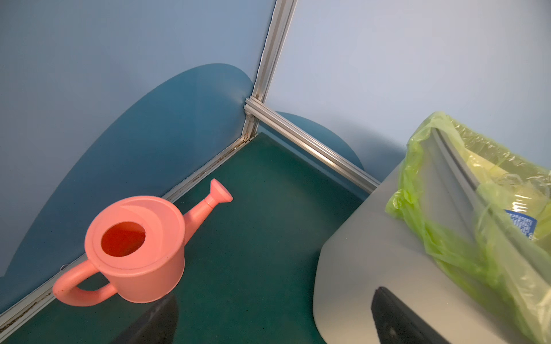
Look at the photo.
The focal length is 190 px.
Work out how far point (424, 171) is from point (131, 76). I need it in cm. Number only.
34.5
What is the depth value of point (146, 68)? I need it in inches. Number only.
9.6
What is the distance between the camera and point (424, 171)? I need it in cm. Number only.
19.1
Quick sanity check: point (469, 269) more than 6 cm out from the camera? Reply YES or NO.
YES.
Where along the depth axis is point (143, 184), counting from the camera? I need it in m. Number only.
0.347
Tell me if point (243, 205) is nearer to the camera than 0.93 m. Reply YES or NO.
YES.
